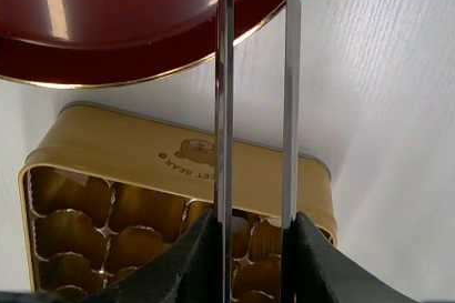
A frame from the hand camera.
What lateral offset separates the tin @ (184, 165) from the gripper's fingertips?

1.6 inches left

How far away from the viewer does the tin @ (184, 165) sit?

9.7 inches

